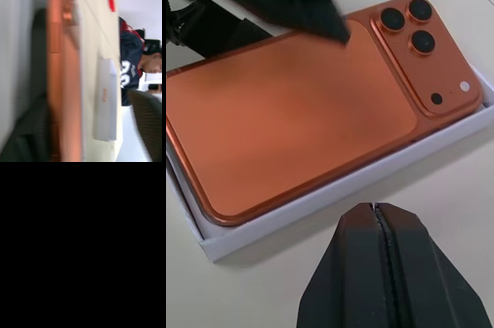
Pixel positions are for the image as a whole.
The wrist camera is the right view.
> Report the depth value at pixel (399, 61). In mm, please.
Estimated at 206 millimeters.
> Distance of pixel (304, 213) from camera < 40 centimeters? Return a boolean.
True
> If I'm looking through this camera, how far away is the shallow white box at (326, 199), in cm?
Looks like 18.4 centimeters.
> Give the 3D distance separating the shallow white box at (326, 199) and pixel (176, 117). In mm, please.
I get 76 millimeters.
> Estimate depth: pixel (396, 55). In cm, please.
Its depth is about 20.7 centimeters.
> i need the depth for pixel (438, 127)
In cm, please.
About 20.1 centimeters from the camera.
